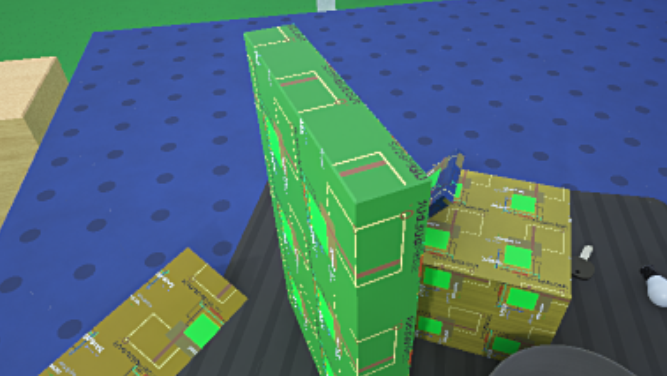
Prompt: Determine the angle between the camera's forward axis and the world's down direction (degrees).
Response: 49

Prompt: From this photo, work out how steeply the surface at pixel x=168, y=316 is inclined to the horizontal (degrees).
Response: 26

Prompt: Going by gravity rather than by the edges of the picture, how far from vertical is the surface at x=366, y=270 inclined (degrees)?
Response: 0

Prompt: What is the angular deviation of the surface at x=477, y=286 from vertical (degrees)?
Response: 1

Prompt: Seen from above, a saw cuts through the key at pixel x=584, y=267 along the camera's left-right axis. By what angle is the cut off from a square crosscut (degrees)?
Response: 41

